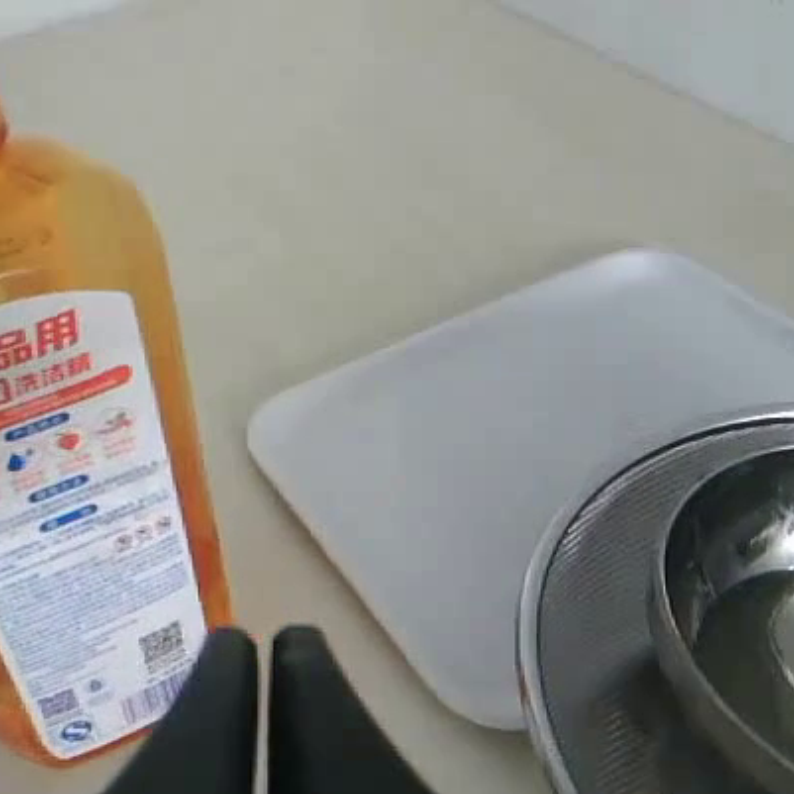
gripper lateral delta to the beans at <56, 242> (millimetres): Not in this picture
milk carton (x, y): No milk carton in view
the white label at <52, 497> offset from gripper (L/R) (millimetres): 58 left
